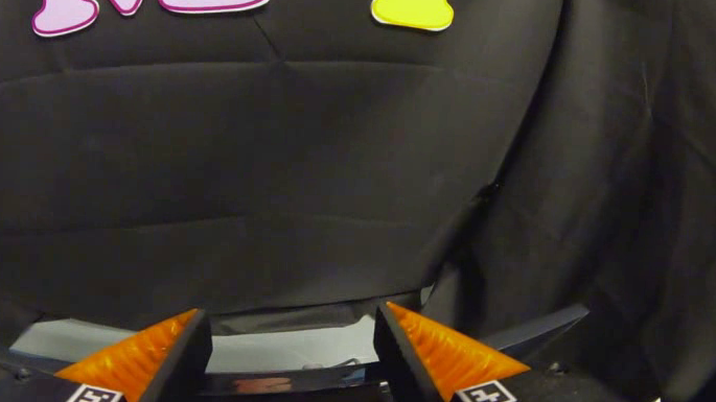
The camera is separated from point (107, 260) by 57.6 centimetres.
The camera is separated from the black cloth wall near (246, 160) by 53.0 centimetres.
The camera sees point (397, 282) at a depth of 96.2 centimetres.
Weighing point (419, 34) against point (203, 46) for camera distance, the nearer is point (203, 46).
